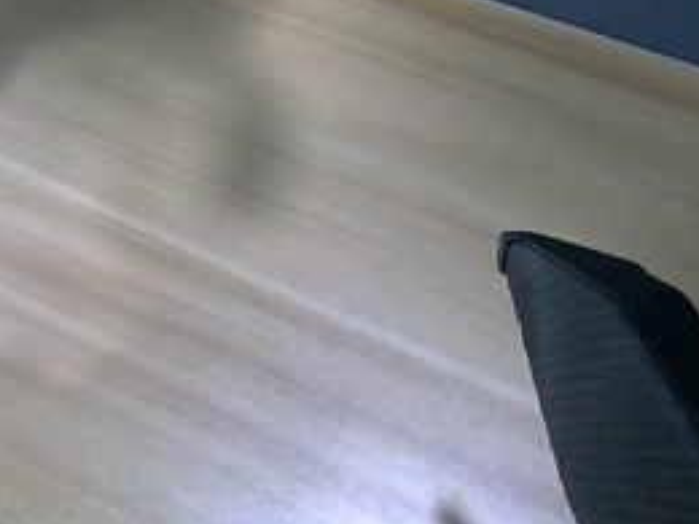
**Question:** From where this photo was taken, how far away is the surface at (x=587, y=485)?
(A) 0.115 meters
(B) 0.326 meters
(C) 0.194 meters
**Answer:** (A)

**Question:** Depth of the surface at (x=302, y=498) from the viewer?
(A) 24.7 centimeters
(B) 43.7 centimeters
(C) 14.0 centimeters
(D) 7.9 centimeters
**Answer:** (A)

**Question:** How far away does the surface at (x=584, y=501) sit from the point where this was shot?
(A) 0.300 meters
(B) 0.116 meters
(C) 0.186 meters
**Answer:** (B)

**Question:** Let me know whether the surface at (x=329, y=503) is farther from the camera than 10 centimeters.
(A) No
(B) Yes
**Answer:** (B)

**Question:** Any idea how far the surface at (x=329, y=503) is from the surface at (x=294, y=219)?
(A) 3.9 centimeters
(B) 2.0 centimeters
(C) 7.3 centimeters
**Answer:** (C)

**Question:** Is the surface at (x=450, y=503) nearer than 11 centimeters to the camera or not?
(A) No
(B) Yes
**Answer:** (A)

